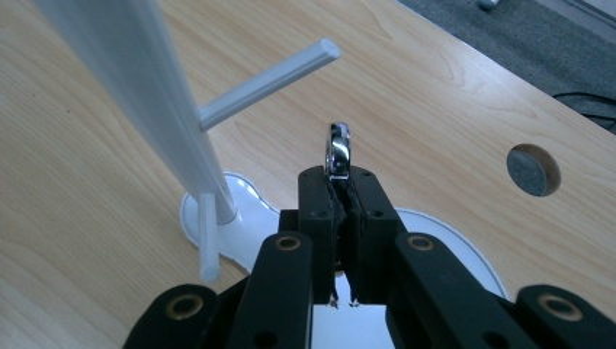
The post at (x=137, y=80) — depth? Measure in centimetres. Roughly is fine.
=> around 7 cm
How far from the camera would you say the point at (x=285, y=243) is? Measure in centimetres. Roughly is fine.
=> around 7 cm
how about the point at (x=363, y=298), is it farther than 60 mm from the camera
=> yes
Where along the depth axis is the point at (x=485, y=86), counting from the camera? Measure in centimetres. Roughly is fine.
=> around 30 cm
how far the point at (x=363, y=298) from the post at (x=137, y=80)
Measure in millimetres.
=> around 78 mm
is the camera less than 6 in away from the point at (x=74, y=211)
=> no
